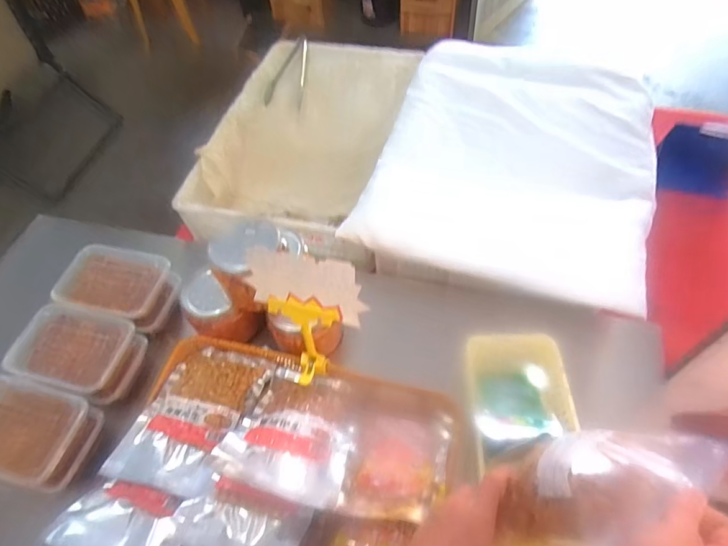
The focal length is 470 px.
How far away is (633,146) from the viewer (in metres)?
0.905

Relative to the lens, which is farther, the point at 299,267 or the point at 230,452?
the point at 299,267

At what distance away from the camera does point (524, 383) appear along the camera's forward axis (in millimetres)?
669

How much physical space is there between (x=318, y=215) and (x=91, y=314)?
19.50 inches

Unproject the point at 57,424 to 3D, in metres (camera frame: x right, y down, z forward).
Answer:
(-0.414, 0.205, 0.634)

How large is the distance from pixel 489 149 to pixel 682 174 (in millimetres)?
463

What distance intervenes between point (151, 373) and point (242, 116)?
2.107ft

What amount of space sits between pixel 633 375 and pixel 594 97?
59.6cm

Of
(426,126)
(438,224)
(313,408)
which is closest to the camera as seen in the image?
(313,408)

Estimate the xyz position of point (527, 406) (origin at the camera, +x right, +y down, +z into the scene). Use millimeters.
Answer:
(221, 181, 636)

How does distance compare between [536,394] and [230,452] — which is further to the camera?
[536,394]

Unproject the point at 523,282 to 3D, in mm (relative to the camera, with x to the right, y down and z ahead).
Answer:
(275, 17, 810)

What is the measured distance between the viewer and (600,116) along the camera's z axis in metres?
0.973

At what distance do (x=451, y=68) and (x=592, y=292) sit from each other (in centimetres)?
62.8

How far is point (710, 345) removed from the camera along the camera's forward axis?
23.97 inches

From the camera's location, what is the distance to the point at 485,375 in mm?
659

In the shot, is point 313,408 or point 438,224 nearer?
point 313,408

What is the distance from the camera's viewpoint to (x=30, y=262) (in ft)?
3.198

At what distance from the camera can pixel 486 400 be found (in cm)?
63.8

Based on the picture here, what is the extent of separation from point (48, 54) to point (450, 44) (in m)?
2.017

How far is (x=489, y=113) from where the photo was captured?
1.013 m

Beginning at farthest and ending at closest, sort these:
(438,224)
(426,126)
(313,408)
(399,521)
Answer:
(426,126)
(438,224)
(313,408)
(399,521)

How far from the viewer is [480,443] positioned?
23.16 inches
